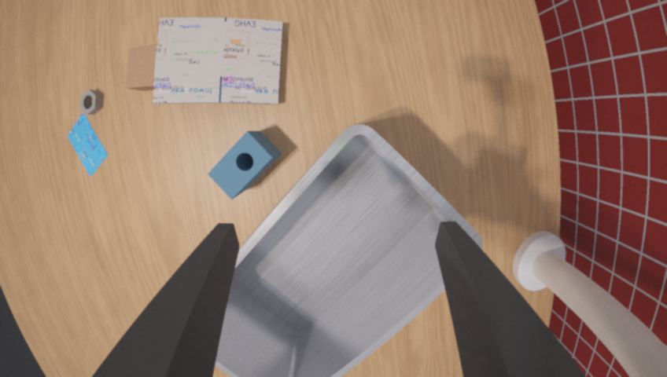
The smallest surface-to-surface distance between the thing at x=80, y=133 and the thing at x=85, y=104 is 1.0 cm.
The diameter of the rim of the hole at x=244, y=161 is 2.0 cm.
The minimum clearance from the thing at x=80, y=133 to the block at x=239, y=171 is 19.5 cm.
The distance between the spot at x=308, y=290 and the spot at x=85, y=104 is 42.4 cm.
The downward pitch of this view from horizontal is 79 deg.
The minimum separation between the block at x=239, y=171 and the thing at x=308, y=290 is 3.6 cm.
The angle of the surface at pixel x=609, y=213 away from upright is 0 deg.
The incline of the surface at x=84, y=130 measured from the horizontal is 0 deg.
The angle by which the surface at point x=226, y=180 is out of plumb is 90 deg.
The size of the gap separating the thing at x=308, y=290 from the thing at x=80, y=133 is 23.9 cm.
